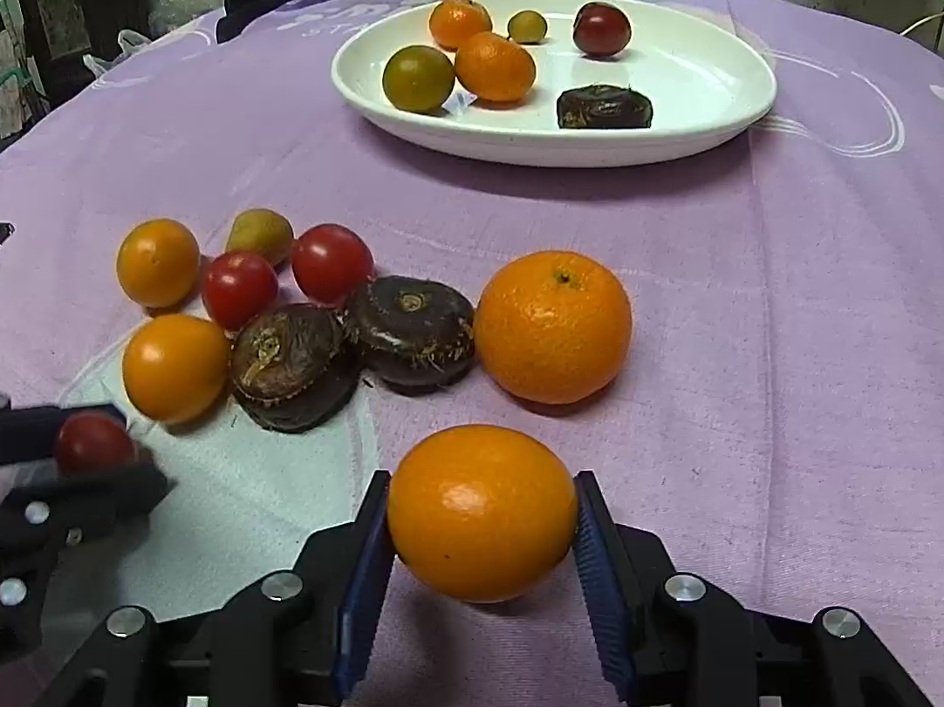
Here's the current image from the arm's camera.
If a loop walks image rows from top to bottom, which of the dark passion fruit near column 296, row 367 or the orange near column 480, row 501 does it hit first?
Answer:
The dark passion fruit
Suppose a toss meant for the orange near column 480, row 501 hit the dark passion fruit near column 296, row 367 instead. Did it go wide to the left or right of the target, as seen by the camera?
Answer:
Left
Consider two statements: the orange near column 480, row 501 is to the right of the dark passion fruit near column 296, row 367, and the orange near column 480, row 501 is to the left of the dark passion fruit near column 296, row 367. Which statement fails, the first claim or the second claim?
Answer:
The second claim
